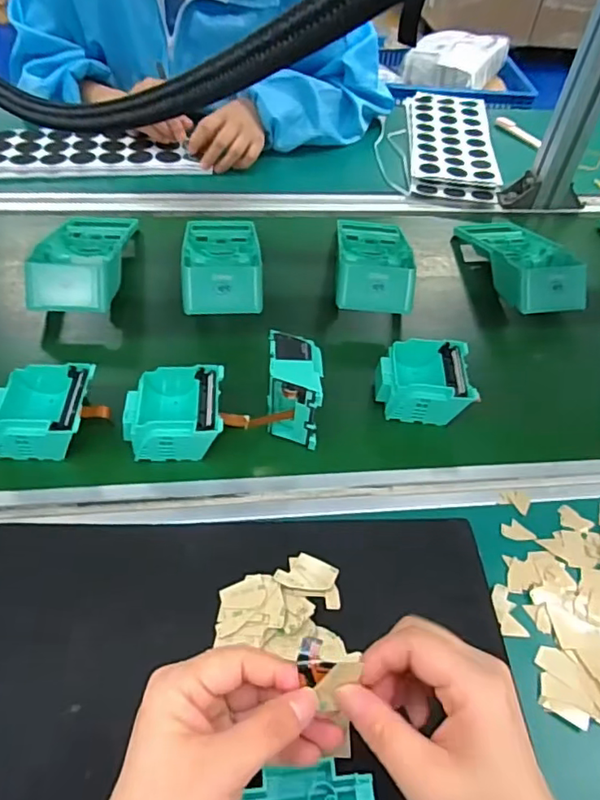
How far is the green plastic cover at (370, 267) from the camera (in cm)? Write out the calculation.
Edge pixels: (375, 223), (375, 313)
Actual size ≈ 10.1 cm
Size in pixels = 313 - 223 = 90 px
Focal length ≈ 560 px
Depth = focal length × actual size / size in pixels = 560 × 10.1 / 90 = 62.8 cm
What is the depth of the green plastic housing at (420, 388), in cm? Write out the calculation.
Edge pixels: (374, 394), (479, 394)
Actual size ≈ 9.7 cm
Size in pixels = 479 - 374 = 105 px
Depth = focal length × actual size / size in pixels = 560 × 9.7 / 105 = 51.7 cm
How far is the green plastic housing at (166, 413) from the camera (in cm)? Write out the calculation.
Edge pixels: (122, 419), (222, 419)
Actual size ≈ 8.4 cm
Size in pixels = 222 - 122 = 100 px
Depth = focal length × actual size / size in pixels = 560 × 8.4 / 100 = 47.0 cm
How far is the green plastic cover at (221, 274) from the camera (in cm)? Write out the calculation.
Edge pixels: (221, 220), (221, 315)
Actual size ≈ 10.3 cm
Size in pixels = 315 - 220 = 95 px
Depth = focal length × actual size / size in pixels = 560 × 10.3 / 95 = 60.7 cm
